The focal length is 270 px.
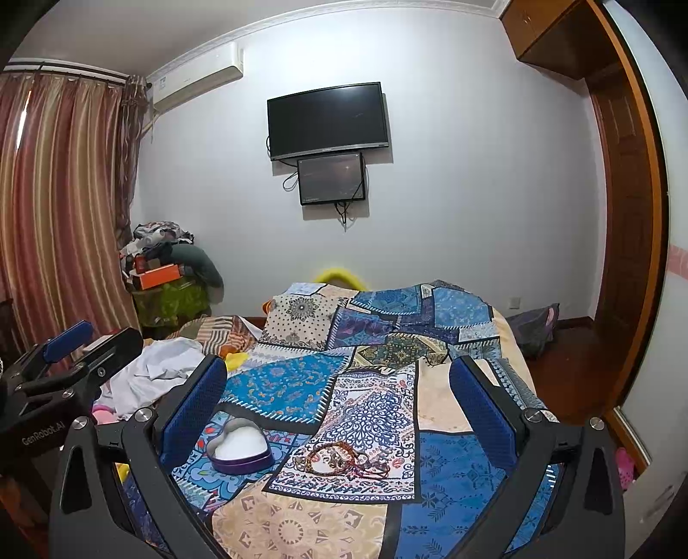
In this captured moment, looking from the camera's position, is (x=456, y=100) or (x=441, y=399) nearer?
(x=441, y=399)

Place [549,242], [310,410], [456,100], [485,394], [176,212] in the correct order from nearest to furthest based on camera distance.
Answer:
1. [485,394]
2. [310,410]
3. [456,100]
4. [549,242]
5. [176,212]

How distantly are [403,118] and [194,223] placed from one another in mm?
1631

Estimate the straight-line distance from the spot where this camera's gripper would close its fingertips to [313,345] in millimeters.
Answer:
655

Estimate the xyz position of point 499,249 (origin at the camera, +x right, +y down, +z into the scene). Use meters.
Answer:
(1.058, -0.225, 1.465)

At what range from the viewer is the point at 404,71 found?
4.076ft

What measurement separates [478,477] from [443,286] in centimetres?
80.4

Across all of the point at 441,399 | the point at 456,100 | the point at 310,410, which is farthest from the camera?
the point at 456,100

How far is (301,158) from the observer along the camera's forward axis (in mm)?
1484

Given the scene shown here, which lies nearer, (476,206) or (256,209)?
(476,206)

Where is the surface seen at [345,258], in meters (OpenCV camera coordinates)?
(0.065, -0.166, 1.671)

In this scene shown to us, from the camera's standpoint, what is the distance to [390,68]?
1.25m

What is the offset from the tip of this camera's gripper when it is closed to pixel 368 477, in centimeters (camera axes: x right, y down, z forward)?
(3.8, 19.0, 12.1)

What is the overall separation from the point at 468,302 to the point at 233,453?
2.715ft

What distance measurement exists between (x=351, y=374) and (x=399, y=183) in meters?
1.29

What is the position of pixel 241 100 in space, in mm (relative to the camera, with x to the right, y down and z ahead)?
(-661, -1296, 1463)

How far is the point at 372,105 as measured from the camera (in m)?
1.30

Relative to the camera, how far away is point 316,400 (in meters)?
0.46

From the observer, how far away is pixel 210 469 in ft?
0.97

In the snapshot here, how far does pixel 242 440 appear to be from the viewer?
0.34m

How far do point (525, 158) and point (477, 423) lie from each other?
1.88 metres

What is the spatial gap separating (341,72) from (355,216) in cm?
100.0

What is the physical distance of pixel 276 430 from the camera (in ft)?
1.29

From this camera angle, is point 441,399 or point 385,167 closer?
point 441,399

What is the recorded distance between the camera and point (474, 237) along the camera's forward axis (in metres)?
1.48

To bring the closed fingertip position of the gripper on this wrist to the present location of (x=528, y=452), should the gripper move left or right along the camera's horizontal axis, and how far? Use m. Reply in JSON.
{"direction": "right", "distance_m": 0.053}

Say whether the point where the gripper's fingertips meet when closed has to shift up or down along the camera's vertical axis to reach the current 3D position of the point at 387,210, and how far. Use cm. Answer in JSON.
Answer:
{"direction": "up", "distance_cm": 48.5}
